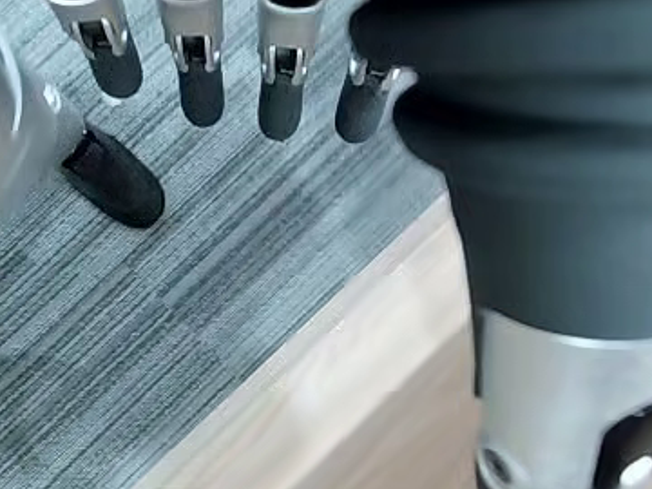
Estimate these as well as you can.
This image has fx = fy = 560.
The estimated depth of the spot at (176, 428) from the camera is 623 millimeters.
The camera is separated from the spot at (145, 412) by 610 millimeters.
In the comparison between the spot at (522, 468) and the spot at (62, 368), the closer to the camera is the spot at (522, 468).
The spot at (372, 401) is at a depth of 635 millimeters.
